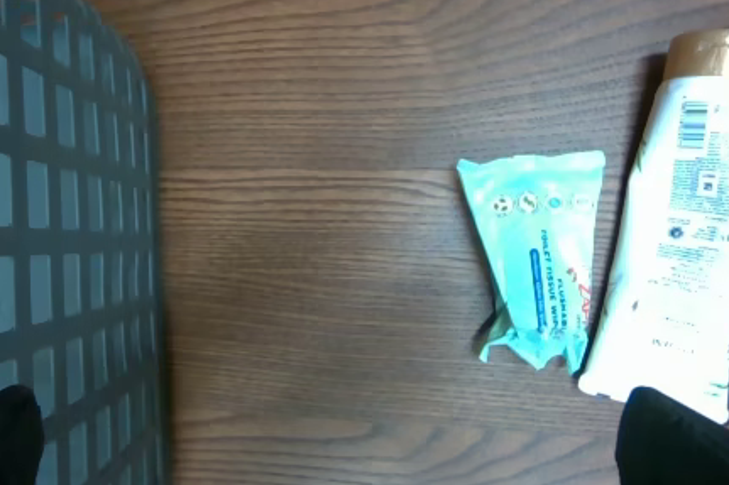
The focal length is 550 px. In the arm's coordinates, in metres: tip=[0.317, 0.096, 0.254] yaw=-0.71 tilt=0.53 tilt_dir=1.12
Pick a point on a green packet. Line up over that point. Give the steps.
Green packet: at (530, 193)
Spot straight below the gripper: (378, 300)
Error right in the picture ≈ 0.087 m
Error up in the picture ≈ 0.066 m
Picture right, in the arm's axes = (cos(yaw), sin(yaw)) = (cos(-0.71), sin(-0.71)) = (0.758, -0.652)
Picture up, in the arm's axes = (-sin(yaw), cos(yaw)) = (0.652, 0.758)
Move = error right * picture right + error up * picture up = 0.087 * (0.758, -0.652) + 0.066 * (0.652, 0.758) = (0.109, -0.007) m
New position = tip + move = (0.317, 0.096) + (0.109, -0.007) = (0.426, 0.089) m
Length of the move = sqrt(0.109^2 + (-0.007)^2) = 0.109 m
Lined up before the move (within 0.02 m)? 0.109 >= 0.02, so no
